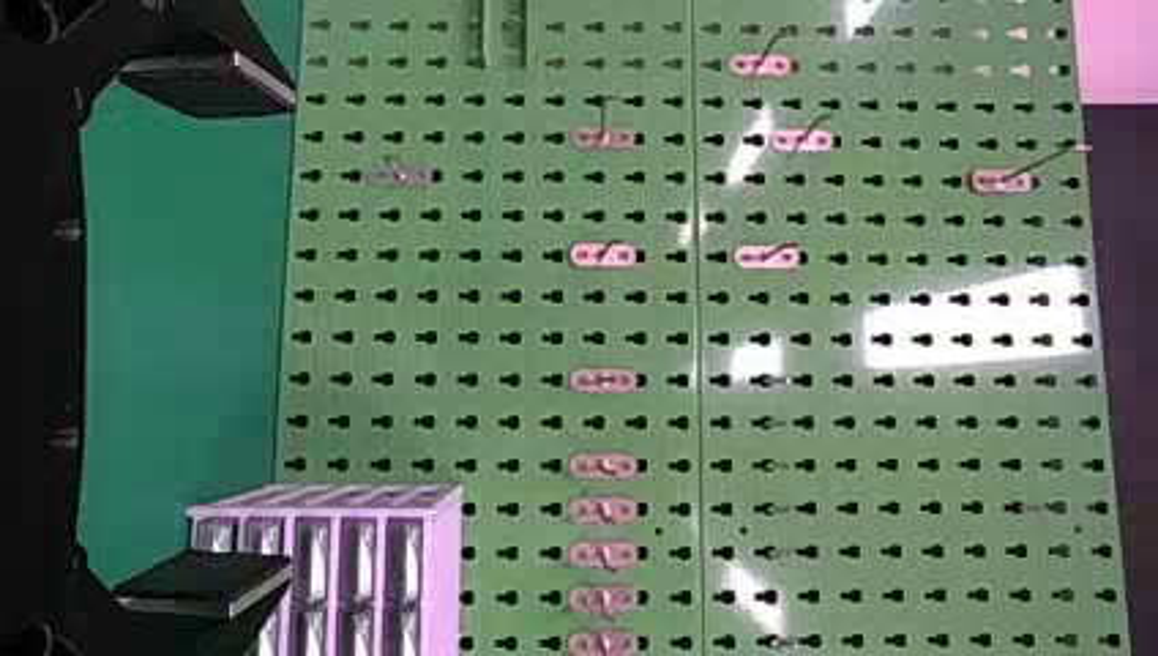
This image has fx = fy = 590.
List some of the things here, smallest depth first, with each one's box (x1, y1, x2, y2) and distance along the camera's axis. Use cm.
purple drawer organizer: [188, 484, 462, 656], 52.9 cm
pink pegboard hook: [568, 585, 636, 620], 67.6 cm
pink pegboard hook: [568, 541, 642, 571], 68.2 cm
pink pegboard hook: [571, 497, 642, 525], 69.0 cm
pink pegboard hook: [568, 454, 639, 481], 69.5 cm
pink pegboard hook: [571, 369, 636, 394], 70.6 cm
green pegboard: [279, 0, 1128, 653], 71.5 cm
pink pegboard hook: [571, 241, 639, 271], 71.8 cm
pink pegboard hook: [735, 243, 803, 271], 72.2 cm
pink pegboard hook: [970, 142, 1092, 194], 73.5 cm
pink pegboard hook: [574, 128, 636, 150], 73.9 cm
pink pegboard hook: [770, 128, 836, 153], 74.0 cm
pink pegboard hook: [729, 55, 797, 77], 75.1 cm

